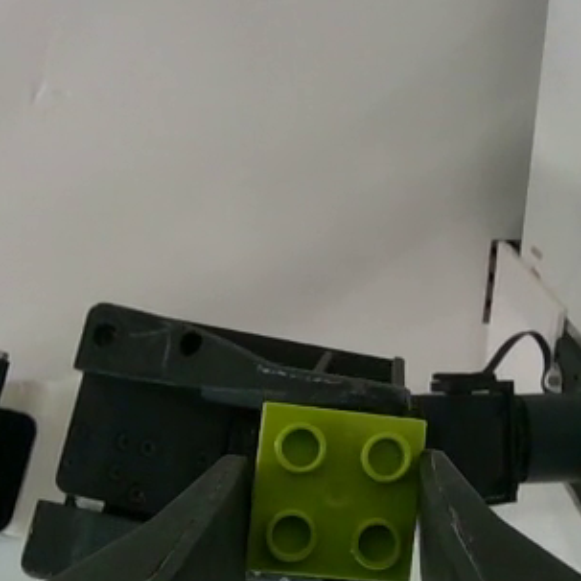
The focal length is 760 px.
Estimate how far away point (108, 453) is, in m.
0.240
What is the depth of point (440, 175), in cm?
74.8
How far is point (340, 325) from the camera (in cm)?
80.4
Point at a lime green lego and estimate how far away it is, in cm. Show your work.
Position in the image: (334, 489)
Edge pixels: (326, 577), (345, 413)
Apparent size = √((345 - 326)² + (577 - 413)²) = 165 px
Physical size ≈ 3.1 cm
Depth = focal length · physical size / apparent size = 760 · 3.1 / 165 = 14.3 cm
